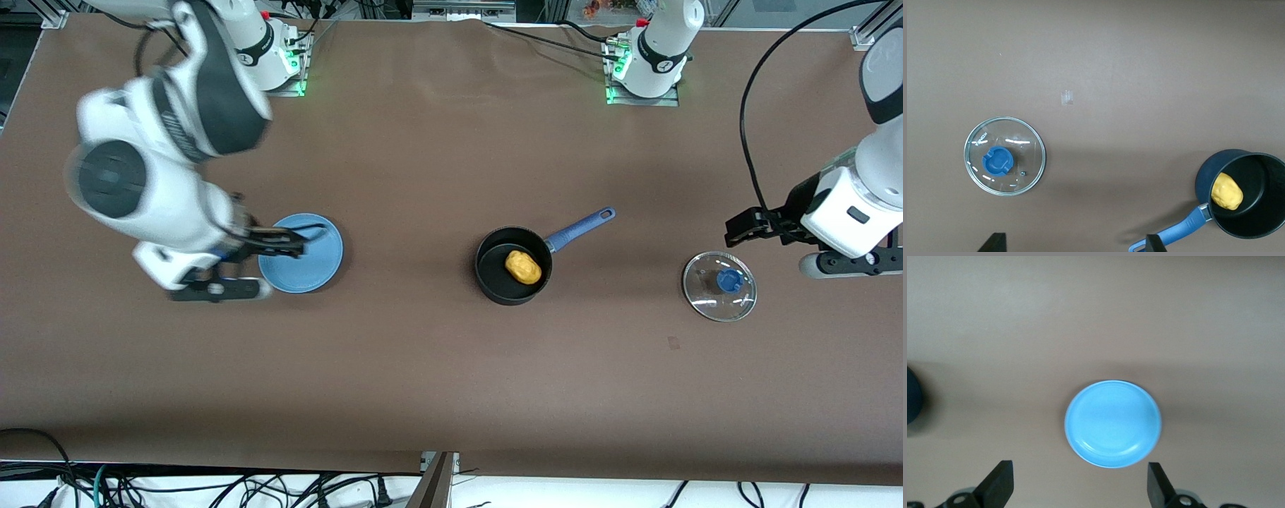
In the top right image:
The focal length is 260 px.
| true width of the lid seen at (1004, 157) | 6.8 inches. |
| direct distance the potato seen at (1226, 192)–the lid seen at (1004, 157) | 17.5 inches. |
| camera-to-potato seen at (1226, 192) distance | 20.2 inches. |
